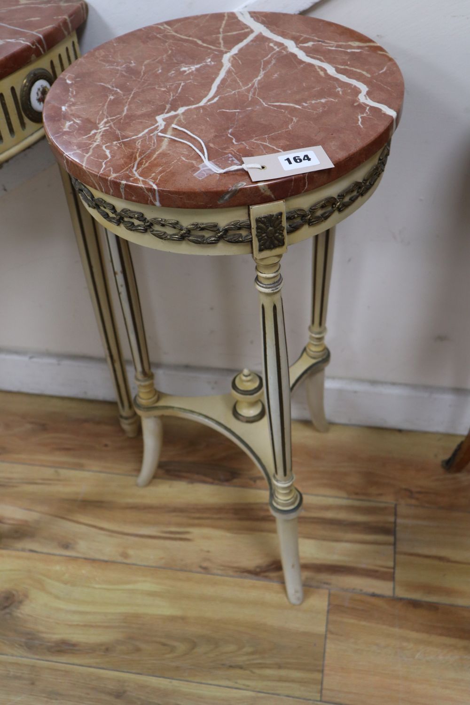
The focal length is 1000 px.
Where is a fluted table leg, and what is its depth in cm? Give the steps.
Location: (278, 384)
Edges: (266, 204), (294, 604)
Size in pixels = √((294 - 266)² + (604 - 204)²) = 401 px
Actual size ≈ 48.1 cm
Depth = focal length · actual size / size in pixels = 1000 · 48.1 / 401 = 120.0 cm
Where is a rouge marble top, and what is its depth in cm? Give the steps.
Location: (221, 105)
Edges: (46, 128), (402, 85)
Size in pixels = √((402 - 46)² + (128 - 85)²) = 359 px
Actual size ≈ 40.0 cm
Depth = focal length · actual size / size in pixels = 1000 · 40.0 / 359 = 111.4 cm
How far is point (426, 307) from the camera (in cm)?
153.9
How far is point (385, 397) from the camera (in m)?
1.66
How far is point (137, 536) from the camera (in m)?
1.55
